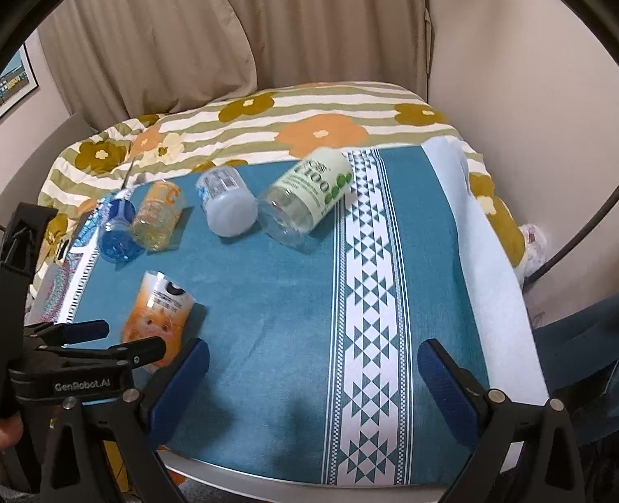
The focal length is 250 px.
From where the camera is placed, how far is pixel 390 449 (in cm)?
14.5

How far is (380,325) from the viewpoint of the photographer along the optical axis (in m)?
0.210

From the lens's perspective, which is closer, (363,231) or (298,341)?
(298,341)

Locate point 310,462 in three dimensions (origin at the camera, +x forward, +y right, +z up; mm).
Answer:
(147, 1, -164)

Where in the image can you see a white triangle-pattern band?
(368, 319)

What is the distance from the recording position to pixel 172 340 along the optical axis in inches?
7.52

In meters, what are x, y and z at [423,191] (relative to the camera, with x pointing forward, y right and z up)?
(0.300, 0.147, 0.080)

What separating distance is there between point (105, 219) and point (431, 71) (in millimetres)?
1465

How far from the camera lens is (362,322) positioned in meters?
0.214

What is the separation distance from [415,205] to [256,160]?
563mm

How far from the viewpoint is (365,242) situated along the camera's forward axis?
264mm

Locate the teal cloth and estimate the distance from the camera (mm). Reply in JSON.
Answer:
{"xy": [268, 319], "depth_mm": 227}

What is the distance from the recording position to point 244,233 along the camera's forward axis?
294mm

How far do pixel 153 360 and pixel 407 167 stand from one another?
376mm

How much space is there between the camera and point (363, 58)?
106.0 centimetres

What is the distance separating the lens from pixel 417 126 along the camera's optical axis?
71.6 cm

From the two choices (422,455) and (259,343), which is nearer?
(422,455)

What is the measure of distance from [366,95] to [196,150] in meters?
0.730

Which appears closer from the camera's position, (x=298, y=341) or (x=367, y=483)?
(x=367, y=483)
